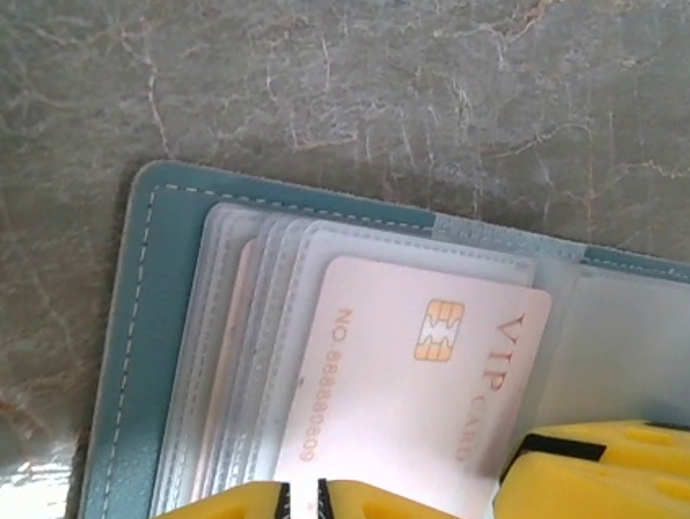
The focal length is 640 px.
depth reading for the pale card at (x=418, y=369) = 11.7 cm
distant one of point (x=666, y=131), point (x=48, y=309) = point (x=666, y=131)
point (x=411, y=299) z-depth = 11.3 cm
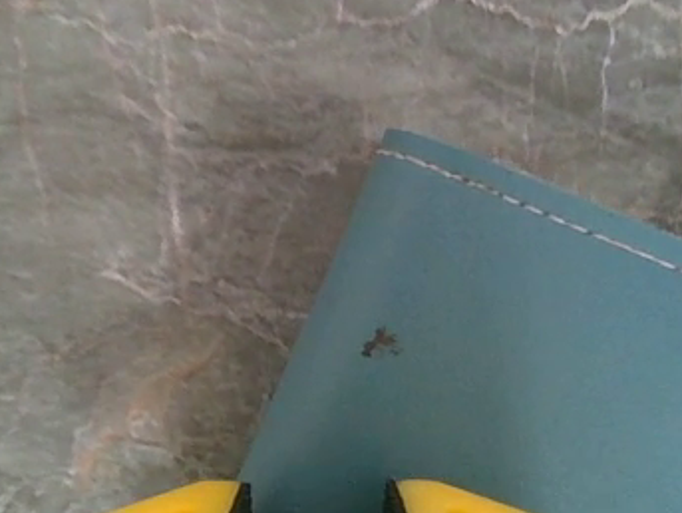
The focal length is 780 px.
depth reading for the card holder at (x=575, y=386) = 9.1 cm
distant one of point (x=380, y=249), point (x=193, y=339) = point (x=193, y=339)
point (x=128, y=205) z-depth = 10.7 cm
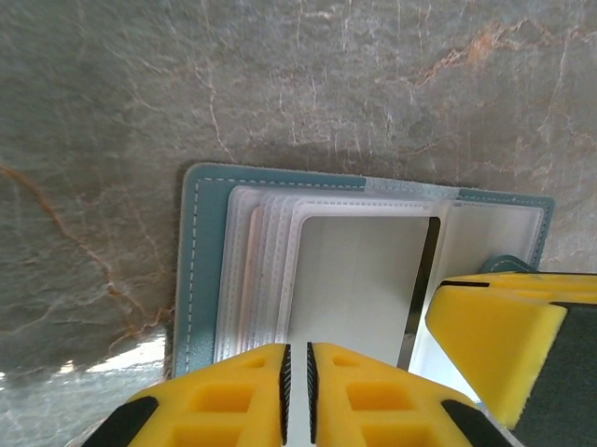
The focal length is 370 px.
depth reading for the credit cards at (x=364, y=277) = 12.2 cm
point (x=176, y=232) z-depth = 9.5 cm
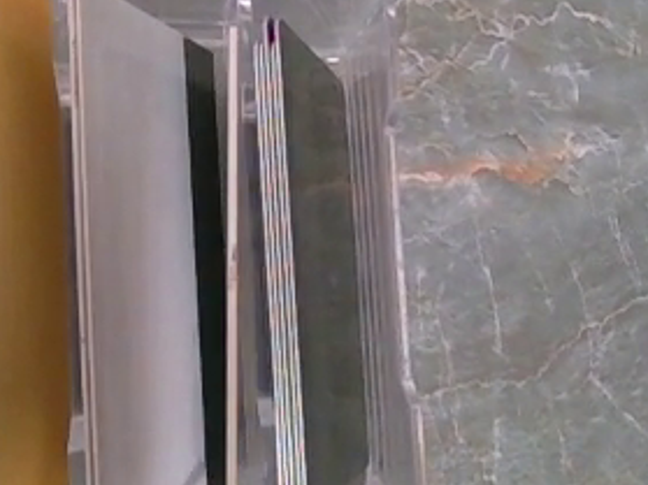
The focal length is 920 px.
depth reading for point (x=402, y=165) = 22.6 cm
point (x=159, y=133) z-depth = 14.8 cm
